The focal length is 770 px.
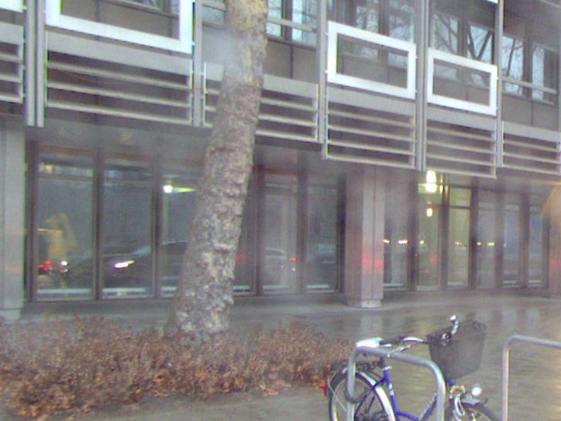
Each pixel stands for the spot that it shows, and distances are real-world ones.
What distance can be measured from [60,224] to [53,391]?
2778 cm

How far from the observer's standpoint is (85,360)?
7.69m

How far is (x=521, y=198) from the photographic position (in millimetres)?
25877

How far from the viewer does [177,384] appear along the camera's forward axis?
7.30m

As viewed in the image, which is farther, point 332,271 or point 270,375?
point 332,271

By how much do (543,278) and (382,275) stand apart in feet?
29.1

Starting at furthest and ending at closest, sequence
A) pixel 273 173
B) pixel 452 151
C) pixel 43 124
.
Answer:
pixel 273 173 > pixel 452 151 > pixel 43 124

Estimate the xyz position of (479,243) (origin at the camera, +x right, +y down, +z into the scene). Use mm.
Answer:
(6571, 1024, 24816)

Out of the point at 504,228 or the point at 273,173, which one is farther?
the point at 504,228

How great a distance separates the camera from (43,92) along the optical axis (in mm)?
12680

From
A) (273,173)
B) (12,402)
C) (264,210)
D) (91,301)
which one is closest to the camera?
(12,402)

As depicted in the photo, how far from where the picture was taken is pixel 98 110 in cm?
1225

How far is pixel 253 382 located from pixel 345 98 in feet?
26.8

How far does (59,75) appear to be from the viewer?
13.1 meters

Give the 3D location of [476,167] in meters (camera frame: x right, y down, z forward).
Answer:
(4.43, -0.94, 16.98)

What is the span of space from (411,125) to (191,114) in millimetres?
4919

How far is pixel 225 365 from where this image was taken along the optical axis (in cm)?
801

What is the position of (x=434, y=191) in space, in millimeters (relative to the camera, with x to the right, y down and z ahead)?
(4861, -595, 23935)

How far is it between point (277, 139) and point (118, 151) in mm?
3699

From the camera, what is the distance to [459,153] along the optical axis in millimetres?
16740

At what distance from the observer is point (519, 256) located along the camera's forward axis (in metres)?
27.3

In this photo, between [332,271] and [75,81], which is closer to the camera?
[75,81]

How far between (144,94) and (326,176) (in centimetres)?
915
